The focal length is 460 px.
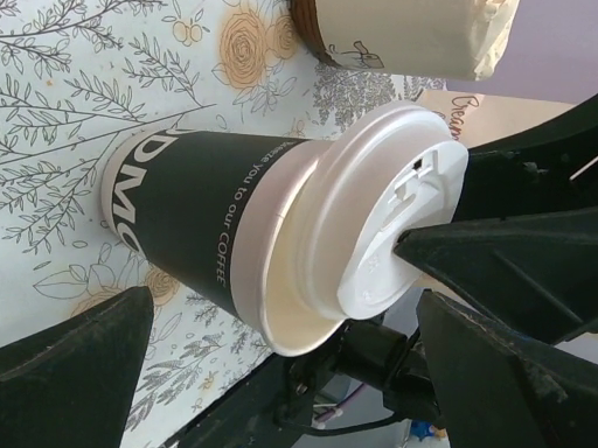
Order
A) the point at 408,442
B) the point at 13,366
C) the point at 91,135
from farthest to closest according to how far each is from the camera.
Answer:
the point at 408,442, the point at 91,135, the point at 13,366

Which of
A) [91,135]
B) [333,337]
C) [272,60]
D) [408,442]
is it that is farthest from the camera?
[408,442]

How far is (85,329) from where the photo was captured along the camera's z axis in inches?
4.01

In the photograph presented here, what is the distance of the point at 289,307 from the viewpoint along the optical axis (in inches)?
6.35

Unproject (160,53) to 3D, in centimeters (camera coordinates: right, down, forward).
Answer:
(-6.6, -8.2, 22.1)

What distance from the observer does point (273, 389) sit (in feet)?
1.312

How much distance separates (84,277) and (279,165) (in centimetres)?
12.5

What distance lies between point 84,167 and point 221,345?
16.5 centimetres

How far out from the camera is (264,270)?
0.460 ft

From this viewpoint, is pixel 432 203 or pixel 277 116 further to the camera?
pixel 277 116

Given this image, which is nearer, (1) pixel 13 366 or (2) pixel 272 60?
(1) pixel 13 366

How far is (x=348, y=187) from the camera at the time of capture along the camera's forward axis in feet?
0.478

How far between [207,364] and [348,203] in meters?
0.208

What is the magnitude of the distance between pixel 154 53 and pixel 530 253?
18.7cm

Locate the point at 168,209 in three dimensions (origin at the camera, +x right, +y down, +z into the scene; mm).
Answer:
(-49, -5, 171)

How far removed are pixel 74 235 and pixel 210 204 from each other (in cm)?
8.8

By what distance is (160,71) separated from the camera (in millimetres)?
224

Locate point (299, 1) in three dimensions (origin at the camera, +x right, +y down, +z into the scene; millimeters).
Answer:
(0, -135, 284)

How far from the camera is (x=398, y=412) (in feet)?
1.371

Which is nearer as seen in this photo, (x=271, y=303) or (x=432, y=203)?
(x=271, y=303)

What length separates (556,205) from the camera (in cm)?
22.4

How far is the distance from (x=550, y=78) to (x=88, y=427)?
1.977ft

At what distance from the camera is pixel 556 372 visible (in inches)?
3.13
